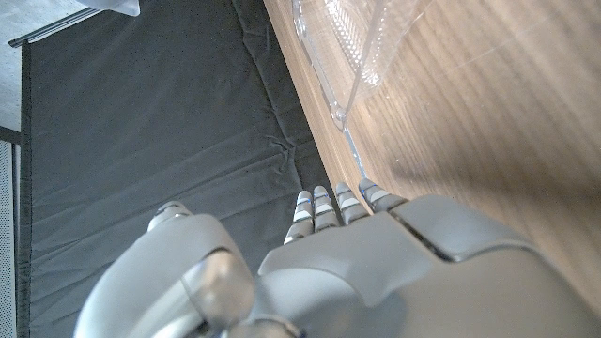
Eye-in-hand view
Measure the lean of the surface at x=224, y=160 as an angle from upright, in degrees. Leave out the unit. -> 1
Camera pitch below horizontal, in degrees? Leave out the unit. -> 4
